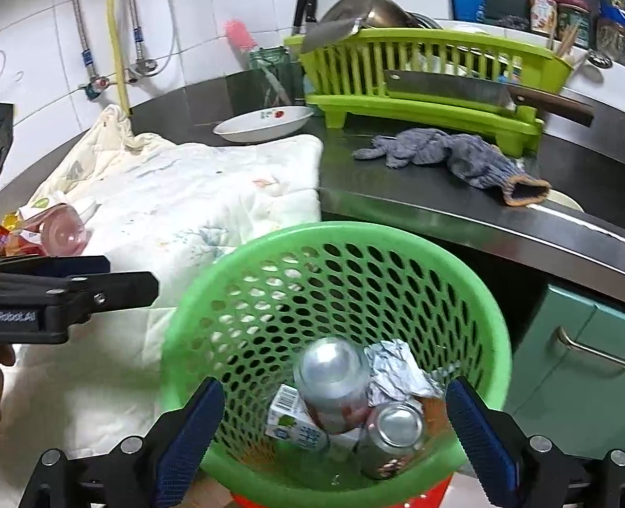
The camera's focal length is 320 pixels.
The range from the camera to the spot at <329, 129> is 53 centimetres.
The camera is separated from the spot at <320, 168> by 38 centimetres.
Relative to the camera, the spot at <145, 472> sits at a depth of 6 centimetres.
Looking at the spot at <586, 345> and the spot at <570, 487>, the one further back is the spot at <586, 345>.
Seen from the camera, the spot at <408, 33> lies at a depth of 35 centimetres.
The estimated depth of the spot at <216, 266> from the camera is 30 centimetres.
